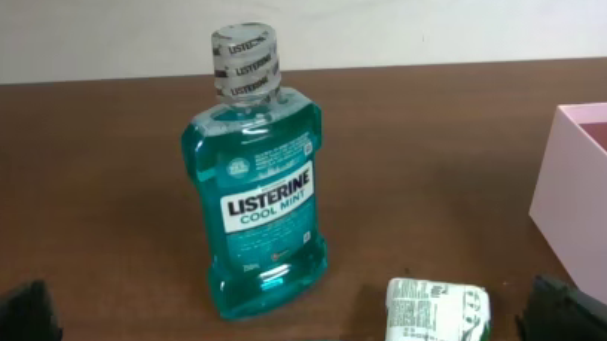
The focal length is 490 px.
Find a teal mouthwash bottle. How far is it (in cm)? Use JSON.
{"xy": [253, 137], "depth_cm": 23.8}
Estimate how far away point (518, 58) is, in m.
0.616
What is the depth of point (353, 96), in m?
0.552
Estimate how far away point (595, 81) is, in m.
0.553
